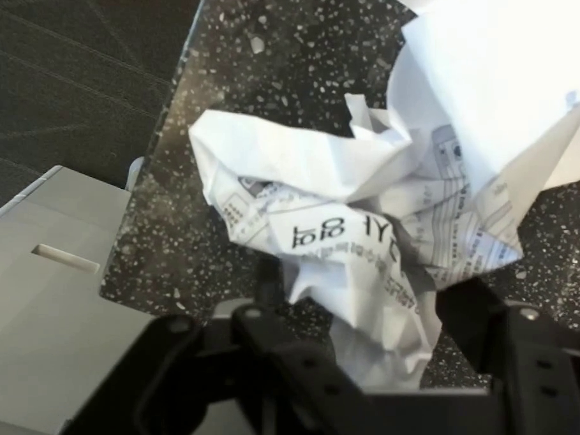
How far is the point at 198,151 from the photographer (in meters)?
0.16

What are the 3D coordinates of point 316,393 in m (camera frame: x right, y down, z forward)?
(0.005, 0.032, 0.086)

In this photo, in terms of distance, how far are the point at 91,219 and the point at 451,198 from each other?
33.09 inches

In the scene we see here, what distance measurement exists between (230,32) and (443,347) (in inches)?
6.85

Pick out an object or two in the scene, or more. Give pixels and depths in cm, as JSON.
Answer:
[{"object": "printed wad", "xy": [337, 224], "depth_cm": 13.6}]

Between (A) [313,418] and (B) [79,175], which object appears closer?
(A) [313,418]

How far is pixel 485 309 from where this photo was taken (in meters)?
0.13

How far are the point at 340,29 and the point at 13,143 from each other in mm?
1106

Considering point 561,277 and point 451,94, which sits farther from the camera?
point 561,277

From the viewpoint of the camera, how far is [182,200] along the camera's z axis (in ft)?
0.63

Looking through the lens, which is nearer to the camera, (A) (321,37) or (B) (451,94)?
(B) (451,94)

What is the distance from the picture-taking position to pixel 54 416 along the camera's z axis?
48.3 centimetres

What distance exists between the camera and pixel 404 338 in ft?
0.47

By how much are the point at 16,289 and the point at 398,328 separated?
630 mm

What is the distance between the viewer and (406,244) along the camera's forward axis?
15.1 centimetres

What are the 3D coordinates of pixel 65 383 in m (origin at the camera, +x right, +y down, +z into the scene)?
(-0.254, 0.188, 0.522)

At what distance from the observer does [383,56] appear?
0.17 m

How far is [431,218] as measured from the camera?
144 millimetres
